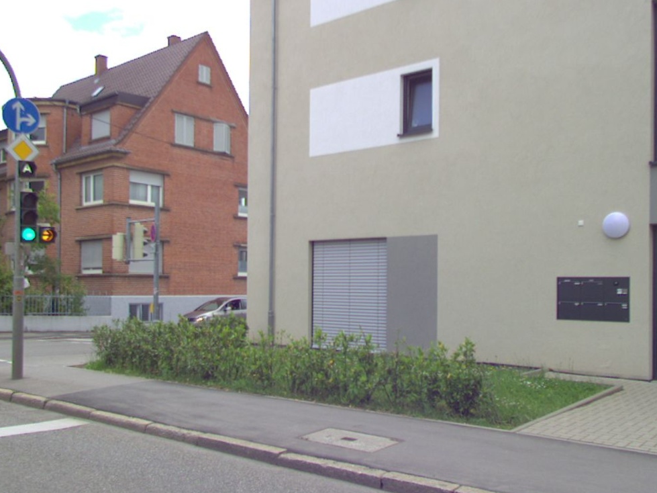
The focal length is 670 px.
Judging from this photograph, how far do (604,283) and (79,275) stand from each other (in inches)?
909

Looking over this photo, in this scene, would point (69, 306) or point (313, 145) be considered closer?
point (313, 145)

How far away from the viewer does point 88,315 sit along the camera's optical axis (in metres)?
27.8

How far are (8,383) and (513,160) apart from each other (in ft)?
29.8

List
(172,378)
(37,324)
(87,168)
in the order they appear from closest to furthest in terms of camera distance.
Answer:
1. (172,378)
2. (37,324)
3. (87,168)

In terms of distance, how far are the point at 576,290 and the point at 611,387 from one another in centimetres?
256

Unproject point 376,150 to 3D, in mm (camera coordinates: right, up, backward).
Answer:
(977, 1905, -13911)

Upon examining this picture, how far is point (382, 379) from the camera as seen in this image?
9.79m

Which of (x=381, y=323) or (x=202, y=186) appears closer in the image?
(x=381, y=323)

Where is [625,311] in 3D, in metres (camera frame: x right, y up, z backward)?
(4.69, -1.01, -10.83)

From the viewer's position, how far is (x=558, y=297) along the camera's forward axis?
1145 cm

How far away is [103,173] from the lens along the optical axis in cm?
2747

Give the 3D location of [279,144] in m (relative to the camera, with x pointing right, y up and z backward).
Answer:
(-1.17, 2.31, -15.65)

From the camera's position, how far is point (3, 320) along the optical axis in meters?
23.2

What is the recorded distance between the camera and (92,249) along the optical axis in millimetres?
28023

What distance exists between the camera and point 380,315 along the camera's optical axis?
13825 millimetres

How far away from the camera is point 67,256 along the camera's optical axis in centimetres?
2909

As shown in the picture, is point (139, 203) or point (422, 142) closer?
point (422, 142)

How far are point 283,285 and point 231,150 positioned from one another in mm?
18226

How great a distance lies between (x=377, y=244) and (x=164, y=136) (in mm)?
17904

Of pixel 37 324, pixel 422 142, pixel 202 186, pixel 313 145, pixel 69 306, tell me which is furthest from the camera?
pixel 202 186

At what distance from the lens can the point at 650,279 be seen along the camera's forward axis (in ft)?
34.8

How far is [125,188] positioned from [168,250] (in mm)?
3264
